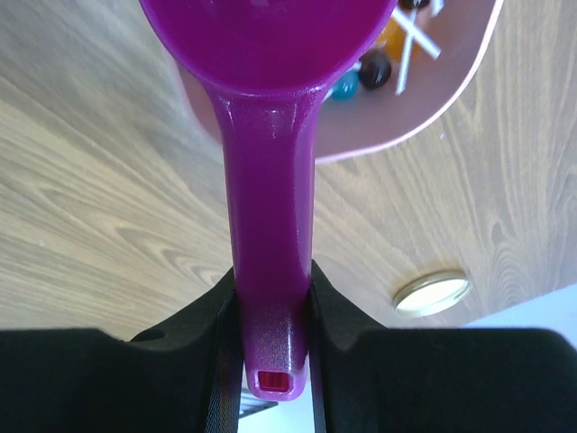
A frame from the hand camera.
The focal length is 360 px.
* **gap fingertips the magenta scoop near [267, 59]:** 8.8 cm
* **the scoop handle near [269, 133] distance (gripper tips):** 7.4 cm
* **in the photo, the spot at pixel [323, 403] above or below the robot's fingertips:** below
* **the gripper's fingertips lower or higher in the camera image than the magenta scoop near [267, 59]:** lower
